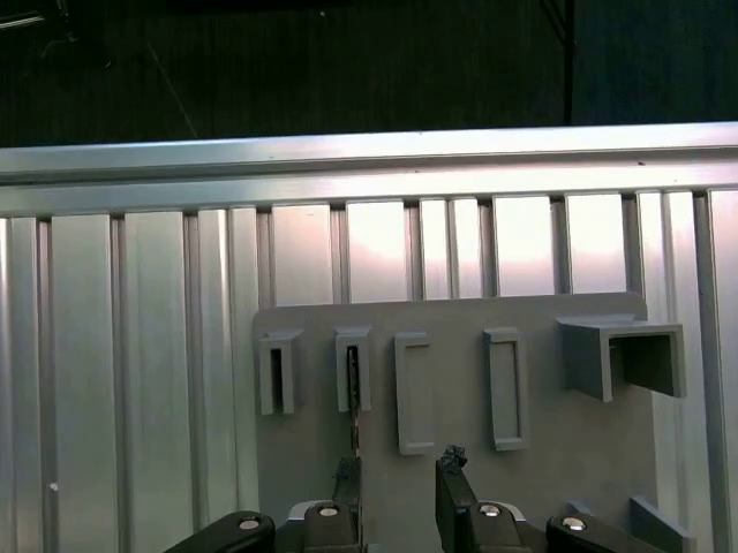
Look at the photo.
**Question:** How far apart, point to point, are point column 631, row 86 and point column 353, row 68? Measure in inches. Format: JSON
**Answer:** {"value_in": 26.0}

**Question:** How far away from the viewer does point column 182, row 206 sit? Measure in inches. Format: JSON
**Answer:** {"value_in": 9.5}

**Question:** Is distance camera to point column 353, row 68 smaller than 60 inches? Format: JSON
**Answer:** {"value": true}

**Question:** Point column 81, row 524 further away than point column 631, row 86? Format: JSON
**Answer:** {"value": false}

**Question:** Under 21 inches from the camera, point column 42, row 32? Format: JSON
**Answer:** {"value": false}

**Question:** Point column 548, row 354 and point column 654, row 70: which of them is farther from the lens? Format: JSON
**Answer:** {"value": "point column 654, row 70"}

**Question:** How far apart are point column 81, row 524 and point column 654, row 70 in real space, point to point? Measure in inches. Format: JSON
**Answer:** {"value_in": 52.9}

